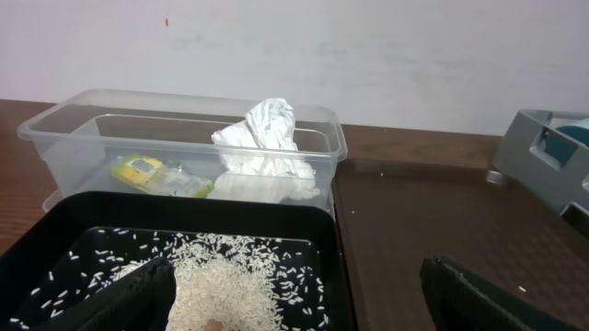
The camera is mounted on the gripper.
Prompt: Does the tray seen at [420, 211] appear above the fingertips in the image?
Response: yes

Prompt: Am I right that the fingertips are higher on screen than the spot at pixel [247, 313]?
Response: yes

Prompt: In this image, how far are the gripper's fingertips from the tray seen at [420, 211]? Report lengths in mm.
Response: 341 millimetres

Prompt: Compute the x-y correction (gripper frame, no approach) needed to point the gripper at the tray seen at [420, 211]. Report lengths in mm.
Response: 163 millimetres right / 156 millimetres down

